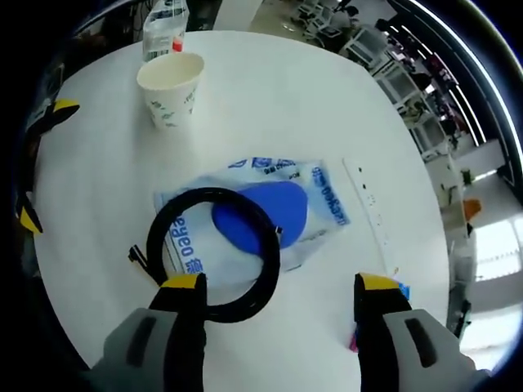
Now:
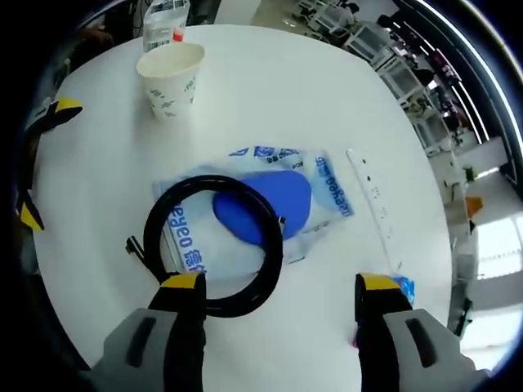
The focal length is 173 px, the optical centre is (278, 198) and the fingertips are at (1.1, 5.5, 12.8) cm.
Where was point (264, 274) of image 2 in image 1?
[262, 282]
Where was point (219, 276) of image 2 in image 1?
[219, 284]
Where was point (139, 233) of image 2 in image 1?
[142, 242]
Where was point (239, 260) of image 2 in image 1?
[238, 268]
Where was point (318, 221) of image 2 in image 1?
[314, 230]
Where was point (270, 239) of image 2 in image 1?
[268, 248]
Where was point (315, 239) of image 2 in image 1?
[311, 248]
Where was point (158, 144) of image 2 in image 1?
[158, 155]
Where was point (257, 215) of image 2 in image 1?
[255, 226]
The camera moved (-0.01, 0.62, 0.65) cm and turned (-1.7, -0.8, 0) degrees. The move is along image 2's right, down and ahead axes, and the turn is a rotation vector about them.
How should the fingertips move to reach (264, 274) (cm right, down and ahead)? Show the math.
Same point in image 1: (262, 282)
Lens distortion: small
With the camera's turn undone = (262, 282) rotated by (1.7, 0.8, 0) degrees = (265, 276)
Disparity in y = 276 - 274 = 2 px, too small to triangulate
Estimated depth ≈ 15.7 cm
Right of the camera ≈ -1.4 cm
Down from the camera ≈ 7.5 cm
From the fingertips = (right, down, depth) - fingertips = (-1.4, 7.5, 15.7) - (1.1, 5.5, 12.8) = (-2.5, 2.0, 2.9) cm
Is that point where the fingertips would close? no
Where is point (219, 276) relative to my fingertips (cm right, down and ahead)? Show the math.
Same point in image 1: (219, 284)
Lens distortion: too large to triangulate
Estimated depth ≈ 14.8 cm
Right of the camera ≈ -5.7 cm
Down from the camera ≈ 7.6 cm
From the fingertips = (right, down, depth) - fingertips = (-5.7, 7.6, 14.8) - (1.1, 5.5, 12.8) = (-6.8, 2.1, 2.0) cm
Is that point where the fingertips would close? no
